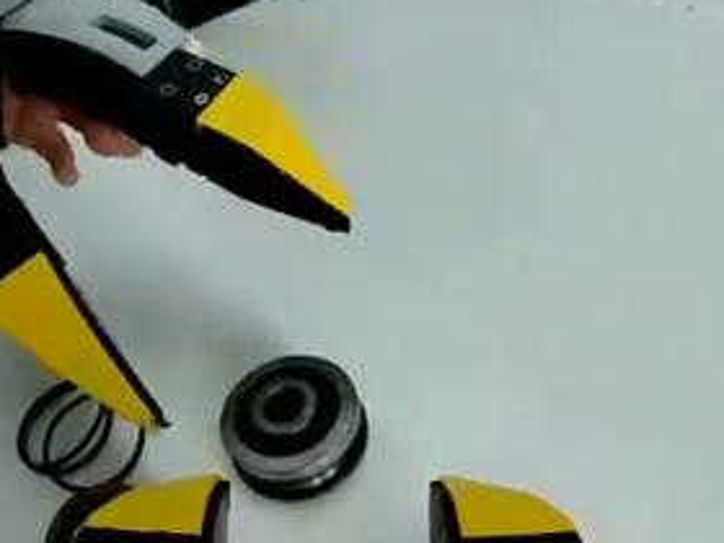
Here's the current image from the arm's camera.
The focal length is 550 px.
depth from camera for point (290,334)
It's about 20.0 centimeters away.

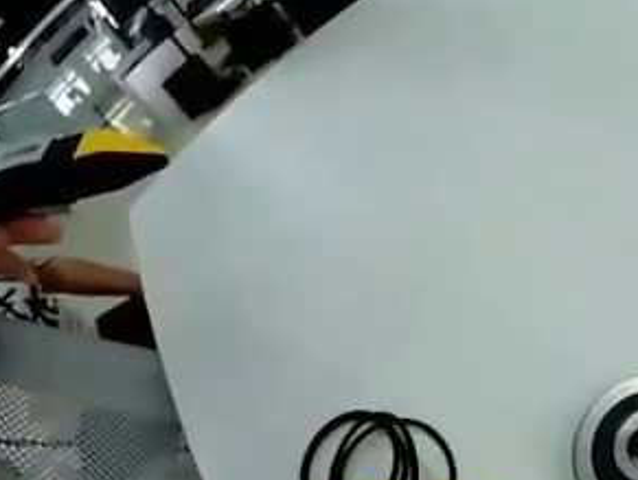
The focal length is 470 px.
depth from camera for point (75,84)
It's about 480.6 centimeters away.

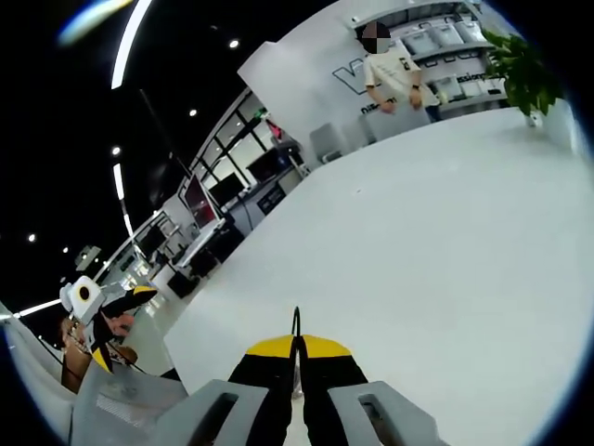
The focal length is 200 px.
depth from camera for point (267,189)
It's about 231.7 centimeters away.

